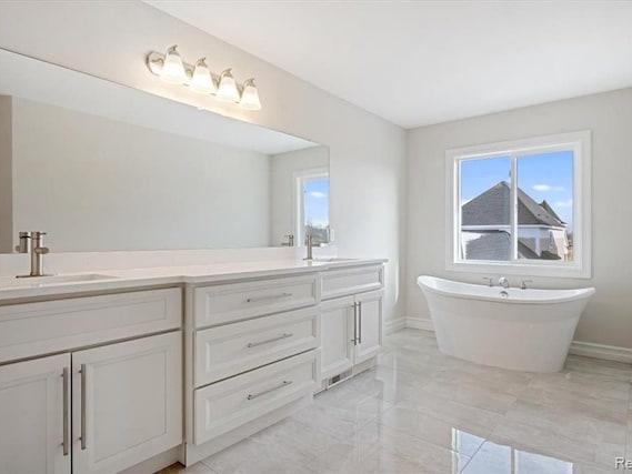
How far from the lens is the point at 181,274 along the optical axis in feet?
6.07

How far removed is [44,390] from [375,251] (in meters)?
3.12

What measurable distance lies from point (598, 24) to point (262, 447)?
10.0 feet

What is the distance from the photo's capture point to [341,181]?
362 cm

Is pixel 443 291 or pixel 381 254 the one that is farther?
pixel 381 254

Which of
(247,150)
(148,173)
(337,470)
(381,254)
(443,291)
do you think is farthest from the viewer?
(381,254)

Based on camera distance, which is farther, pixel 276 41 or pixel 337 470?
pixel 276 41

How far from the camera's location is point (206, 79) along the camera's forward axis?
7.86 ft

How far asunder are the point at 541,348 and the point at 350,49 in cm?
263

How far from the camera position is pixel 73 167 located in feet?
6.48

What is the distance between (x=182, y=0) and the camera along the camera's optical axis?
2164 mm

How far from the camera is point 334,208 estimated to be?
3520mm

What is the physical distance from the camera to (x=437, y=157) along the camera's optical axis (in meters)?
4.38

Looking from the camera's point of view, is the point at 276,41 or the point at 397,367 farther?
the point at 397,367

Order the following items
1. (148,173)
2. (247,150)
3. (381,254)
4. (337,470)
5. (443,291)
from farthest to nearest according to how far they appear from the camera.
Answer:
(381,254) → (443,291) → (247,150) → (148,173) → (337,470)

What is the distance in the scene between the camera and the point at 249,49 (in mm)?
2702

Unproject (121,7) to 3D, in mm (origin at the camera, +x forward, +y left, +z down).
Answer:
(2098, 1012, -1200)

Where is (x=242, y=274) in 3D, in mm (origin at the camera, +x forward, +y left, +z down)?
(1995, 366, 189)

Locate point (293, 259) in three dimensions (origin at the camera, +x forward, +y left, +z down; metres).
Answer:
(3.12, 0.17, 0.17)

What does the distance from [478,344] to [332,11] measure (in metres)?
2.71

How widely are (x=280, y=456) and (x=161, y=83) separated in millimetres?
2099

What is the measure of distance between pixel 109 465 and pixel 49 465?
0.21 m

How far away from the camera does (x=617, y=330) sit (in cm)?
328
